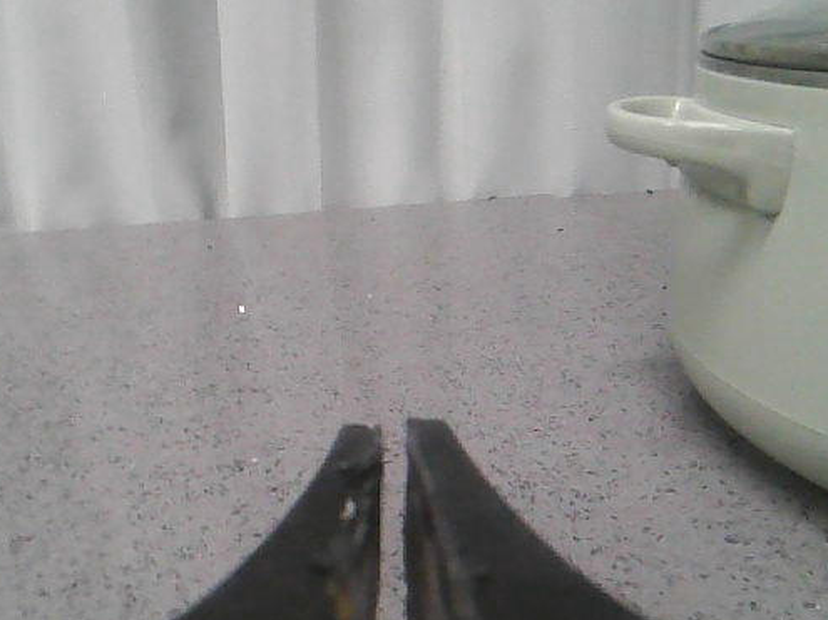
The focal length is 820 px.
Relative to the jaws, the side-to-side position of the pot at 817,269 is 12.3 centimetres right.
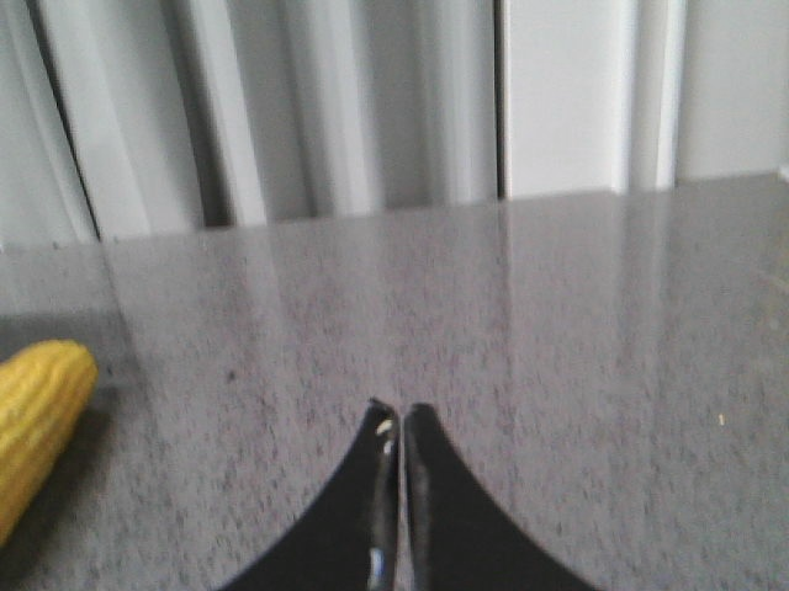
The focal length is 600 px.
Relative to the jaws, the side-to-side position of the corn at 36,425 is 15.3 centimetres left.
